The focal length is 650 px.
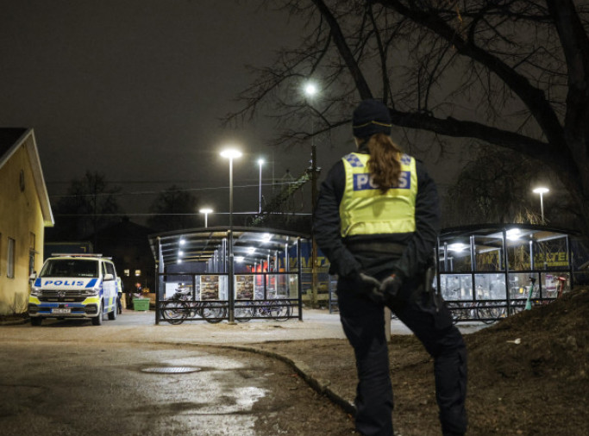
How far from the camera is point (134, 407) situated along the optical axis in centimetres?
581

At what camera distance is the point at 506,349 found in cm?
555

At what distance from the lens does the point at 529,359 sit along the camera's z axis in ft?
16.9

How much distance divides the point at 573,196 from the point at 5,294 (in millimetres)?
20620

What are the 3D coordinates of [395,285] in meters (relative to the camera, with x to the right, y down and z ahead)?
(0.51, 0.34, 3.23)

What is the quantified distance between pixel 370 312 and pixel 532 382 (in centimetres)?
217

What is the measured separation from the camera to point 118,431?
4860mm

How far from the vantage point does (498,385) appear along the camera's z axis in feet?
16.4

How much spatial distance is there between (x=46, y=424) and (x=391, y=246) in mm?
3294

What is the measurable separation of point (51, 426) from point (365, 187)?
127 inches

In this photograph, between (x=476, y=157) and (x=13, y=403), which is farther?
(x=476, y=157)

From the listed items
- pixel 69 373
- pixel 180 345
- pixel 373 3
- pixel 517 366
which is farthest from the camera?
pixel 180 345

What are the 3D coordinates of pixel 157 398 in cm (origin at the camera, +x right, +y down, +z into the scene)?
(-132, 175, 633)

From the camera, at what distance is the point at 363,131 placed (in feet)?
12.0

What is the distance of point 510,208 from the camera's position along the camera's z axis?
2932cm

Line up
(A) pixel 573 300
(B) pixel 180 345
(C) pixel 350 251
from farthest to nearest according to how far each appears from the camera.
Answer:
(B) pixel 180 345
(A) pixel 573 300
(C) pixel 350 251

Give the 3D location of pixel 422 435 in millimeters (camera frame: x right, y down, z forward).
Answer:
(810, 1380, 4086)

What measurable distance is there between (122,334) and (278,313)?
7.95m

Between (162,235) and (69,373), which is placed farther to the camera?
(162,235)

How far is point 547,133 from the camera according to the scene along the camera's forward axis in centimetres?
960

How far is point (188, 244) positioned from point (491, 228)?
12.0m

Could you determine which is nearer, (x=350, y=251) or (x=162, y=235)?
(x=350, y=251)

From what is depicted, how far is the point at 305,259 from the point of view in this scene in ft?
143
